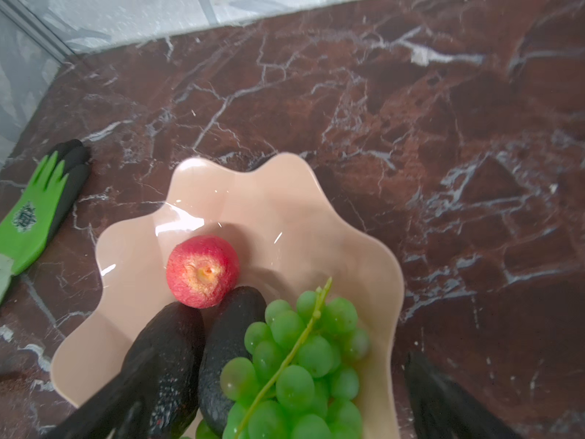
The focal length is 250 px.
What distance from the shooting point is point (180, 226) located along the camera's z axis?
9.02 inches

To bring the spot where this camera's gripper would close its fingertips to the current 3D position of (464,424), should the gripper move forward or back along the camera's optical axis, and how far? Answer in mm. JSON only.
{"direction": "back", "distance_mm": 29}

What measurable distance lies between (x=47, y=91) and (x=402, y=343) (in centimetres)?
72.0

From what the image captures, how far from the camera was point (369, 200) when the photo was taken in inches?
9.09

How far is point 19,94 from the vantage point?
0.479m

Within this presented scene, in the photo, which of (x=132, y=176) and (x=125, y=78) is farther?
(x=125, y=78)

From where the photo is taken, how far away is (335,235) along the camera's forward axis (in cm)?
17.9

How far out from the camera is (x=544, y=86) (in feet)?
0.741

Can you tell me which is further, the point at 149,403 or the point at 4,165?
the point at 4,165

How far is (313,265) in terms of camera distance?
0.199 metres

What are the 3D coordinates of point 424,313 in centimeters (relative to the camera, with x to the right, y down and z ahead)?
(9.9, 6.6, 19.2)

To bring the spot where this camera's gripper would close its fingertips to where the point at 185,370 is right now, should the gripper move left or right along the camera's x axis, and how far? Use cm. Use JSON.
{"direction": "left", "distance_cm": 6.6}

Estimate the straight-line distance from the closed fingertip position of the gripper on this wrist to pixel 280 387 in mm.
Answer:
33

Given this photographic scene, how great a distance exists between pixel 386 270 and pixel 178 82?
385mm

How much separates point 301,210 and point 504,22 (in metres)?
0.274

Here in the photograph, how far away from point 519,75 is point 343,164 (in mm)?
170

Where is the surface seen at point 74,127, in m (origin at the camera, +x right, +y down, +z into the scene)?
(-0.373, -0.148, 0.402)

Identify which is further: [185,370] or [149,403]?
[185,370]

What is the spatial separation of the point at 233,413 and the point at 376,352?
0.085 meters

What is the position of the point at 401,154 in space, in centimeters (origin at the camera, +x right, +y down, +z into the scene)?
(10.1, -5.7, 23.8)

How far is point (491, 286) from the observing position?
0.187m

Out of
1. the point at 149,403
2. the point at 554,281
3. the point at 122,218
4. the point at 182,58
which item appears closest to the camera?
the point at 149,403

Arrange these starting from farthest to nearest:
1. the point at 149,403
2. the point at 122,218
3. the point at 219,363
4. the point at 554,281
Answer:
the point at 122,218
the point at 554,281
the point at 219,363
the point at 149,403

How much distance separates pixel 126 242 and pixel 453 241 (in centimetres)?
27.8

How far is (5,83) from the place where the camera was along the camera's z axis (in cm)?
45.8

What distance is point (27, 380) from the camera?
25.9cm

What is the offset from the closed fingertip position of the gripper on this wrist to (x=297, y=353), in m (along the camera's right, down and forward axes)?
(0.009, 0.015, 0.036)
